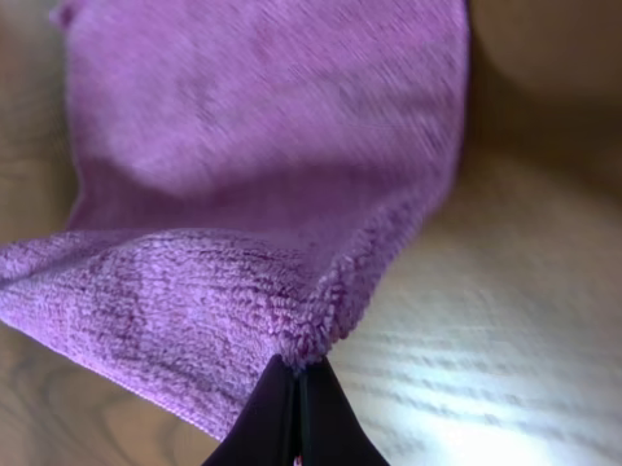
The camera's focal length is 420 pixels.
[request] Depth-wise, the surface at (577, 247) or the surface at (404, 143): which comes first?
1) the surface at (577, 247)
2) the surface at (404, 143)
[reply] 1) the surface at (577, 247)
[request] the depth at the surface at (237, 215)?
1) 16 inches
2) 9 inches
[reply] 2) 9 inches
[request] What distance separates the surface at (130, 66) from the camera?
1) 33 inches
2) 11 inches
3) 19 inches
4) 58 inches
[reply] 2) 11 inches
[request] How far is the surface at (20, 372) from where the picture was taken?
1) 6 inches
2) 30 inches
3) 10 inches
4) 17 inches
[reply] 4) 17 inches
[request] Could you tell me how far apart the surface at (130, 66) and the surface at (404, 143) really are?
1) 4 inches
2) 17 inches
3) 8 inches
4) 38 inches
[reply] 3) 8 inches
